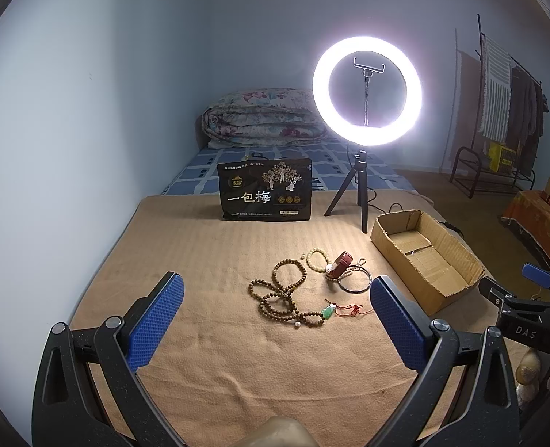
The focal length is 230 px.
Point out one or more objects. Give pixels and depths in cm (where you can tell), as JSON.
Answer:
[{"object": "red strap watch", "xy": [342, 265], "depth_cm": 38.8}, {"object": "tan blanket", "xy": [219, 364], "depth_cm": 28.0}, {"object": "tripod", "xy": [363, 197], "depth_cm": 53.4}, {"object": "black snack bag", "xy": [264, 190], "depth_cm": 56.6}, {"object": "pale bead bracelet", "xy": [316, 259]}, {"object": "long brown bead necklace", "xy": [284, 294]}]

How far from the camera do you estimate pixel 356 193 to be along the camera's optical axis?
2.364 feet

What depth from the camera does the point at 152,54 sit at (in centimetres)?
55.5

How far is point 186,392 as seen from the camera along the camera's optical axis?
0.23 metres

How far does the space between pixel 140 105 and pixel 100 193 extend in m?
0.34

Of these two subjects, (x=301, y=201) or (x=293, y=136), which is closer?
(x=301, y=201)

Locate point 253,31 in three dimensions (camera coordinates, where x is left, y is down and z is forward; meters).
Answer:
(0.154, -1.341, 1.152)

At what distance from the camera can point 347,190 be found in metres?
0.73

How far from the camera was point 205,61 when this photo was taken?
112.0 centimetres

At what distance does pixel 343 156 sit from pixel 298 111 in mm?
346

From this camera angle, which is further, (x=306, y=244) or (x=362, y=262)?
(x=306, y=244)

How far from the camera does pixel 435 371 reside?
4.3 centimetres

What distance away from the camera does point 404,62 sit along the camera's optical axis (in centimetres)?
33.6

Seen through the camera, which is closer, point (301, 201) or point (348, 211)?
point (301, 201)

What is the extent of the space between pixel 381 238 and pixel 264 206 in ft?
0.98

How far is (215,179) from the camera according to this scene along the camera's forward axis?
0.85 m

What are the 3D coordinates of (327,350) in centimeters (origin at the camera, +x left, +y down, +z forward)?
(-7.9, 19.3, 29.8)

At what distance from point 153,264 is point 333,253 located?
0.40 meters
